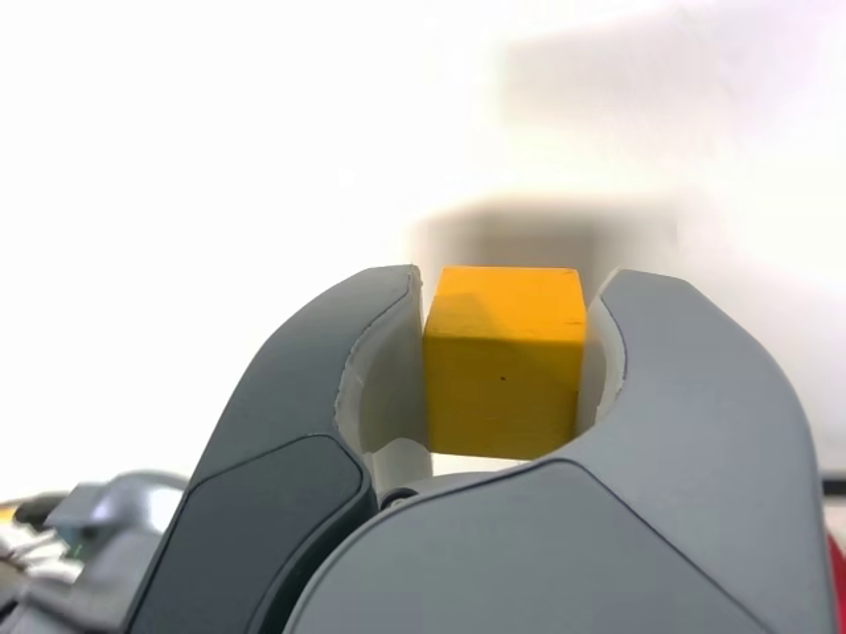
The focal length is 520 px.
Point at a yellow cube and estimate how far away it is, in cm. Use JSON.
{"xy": [504, 359], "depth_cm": 12.1}
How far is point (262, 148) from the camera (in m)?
0.200
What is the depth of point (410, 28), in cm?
17.1
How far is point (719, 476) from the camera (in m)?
0.061
